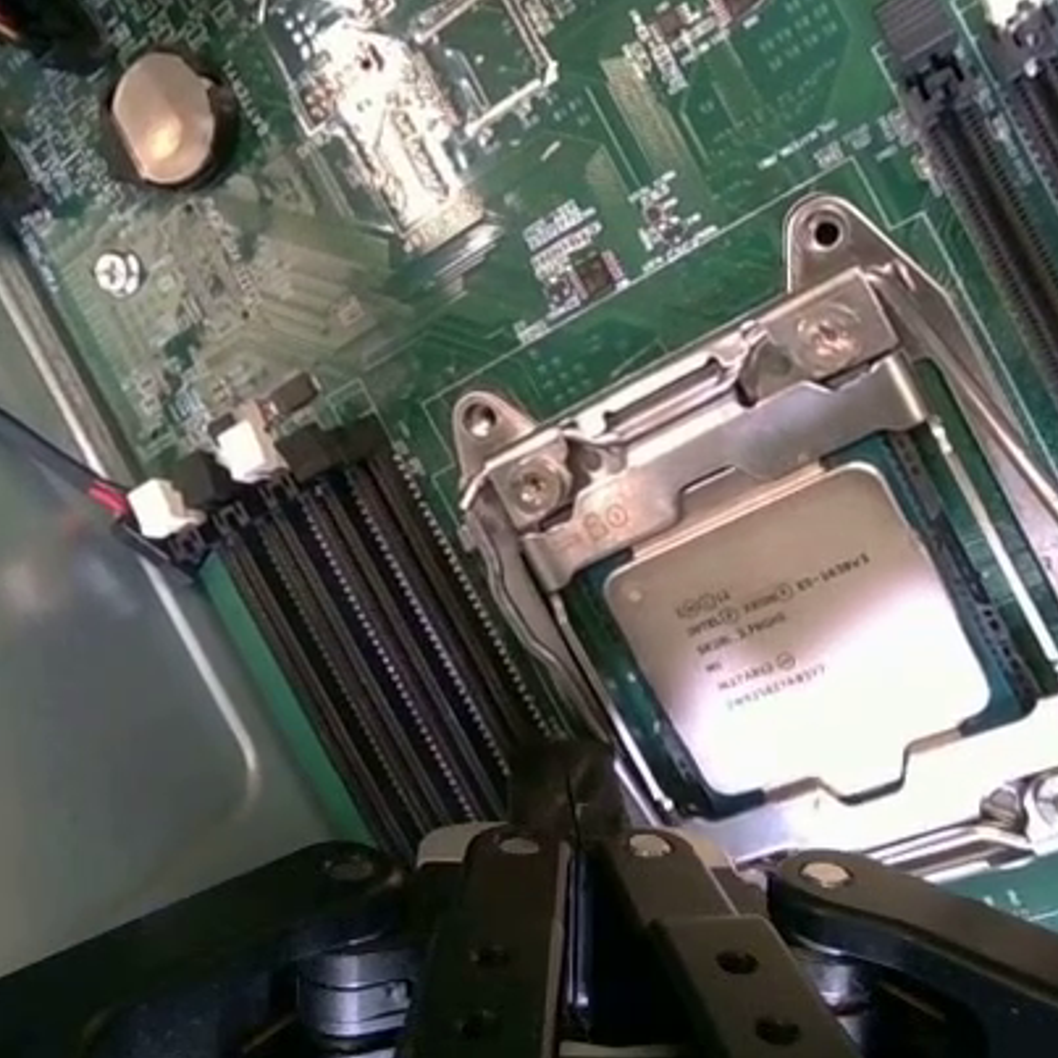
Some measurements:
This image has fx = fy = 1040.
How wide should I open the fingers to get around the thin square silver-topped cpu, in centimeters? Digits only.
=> 4.1
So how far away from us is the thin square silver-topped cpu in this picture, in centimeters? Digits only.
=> 14.2
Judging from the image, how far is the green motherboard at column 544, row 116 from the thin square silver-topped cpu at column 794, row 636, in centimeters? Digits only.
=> 8.1
